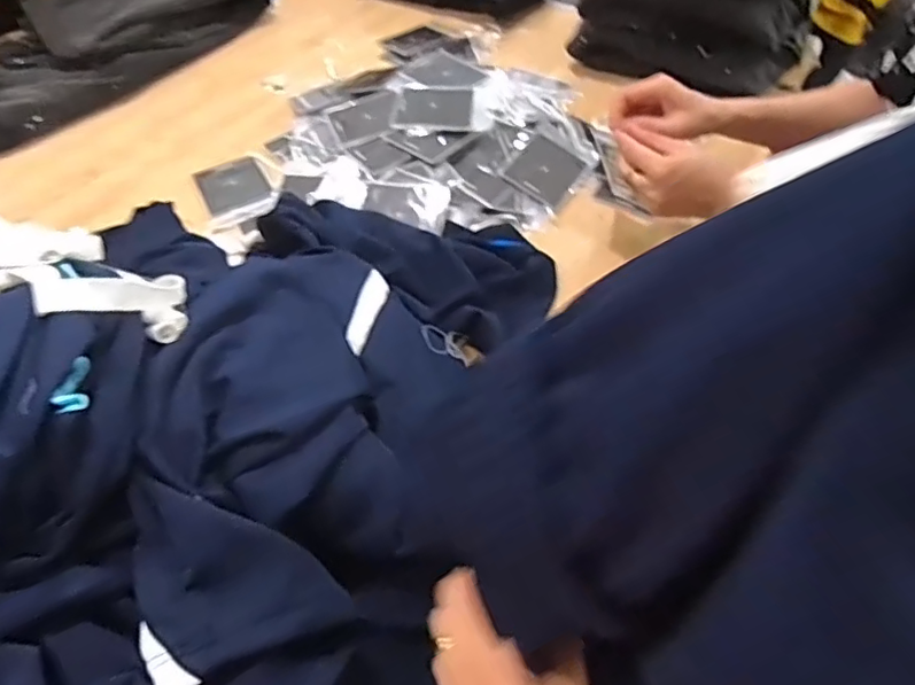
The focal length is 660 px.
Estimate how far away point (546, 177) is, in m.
0.82
